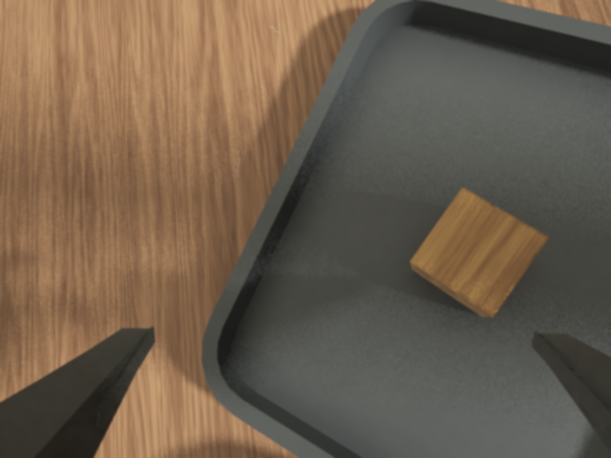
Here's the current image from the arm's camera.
**Question:** Depth comparison between the tray at (367, 201) and the block at (477, 253): which is farther? Answer in a sentence.
**Answer:** Given the tray at (367, 201) and the block at (477, 253), the farther one from the lens is the tray.

**Question:** Depth comparison between the surface at (102, 7) and the surface at (503, 63): which is farther? Answer in a sentence.
**Answer:** Given the surface at (102, 7) and the surface at (503, 63), the farther one from the lens is the surface at (102, 7).

**Question:** Estimate how far from the lens the surface at (314, 290) is. A rough figure will do. Answer in a sentence.
**Answer:** The distance between the lens and the surface at (314, 290) is 17 centimetres.

**Question:** Determine the distance from the tray at (367, 201) to the block at (477, 253). A rough figure will do. Answer in a sentence.
**Answer:** The estimated distance from the block at (477, 253) to the tray at (367, 201) is 5 centimetres.

**Question:** Distance from the surface at (342, 82) to the surface at (102, 7)? A rough figure will do. Answer in a sentence.
**Answer:** The surface at (102, 7) and the surface at (342, 82) are 15 centimetres apart.

**Question:** The surface at (279, 336) is how far from the camera? A rough figure will do. Answer in a sentence.
**Answer:** The image puts the surface at (279, 336) at a depth of 17 centimetres.

**Question:** What is the depth value of the surface at (342, 82)? A rough figure will do. Answer in a sentence.
**Answer:** In camera coordinates, the surface at (342, 82) has a depth of 17 centimetres.

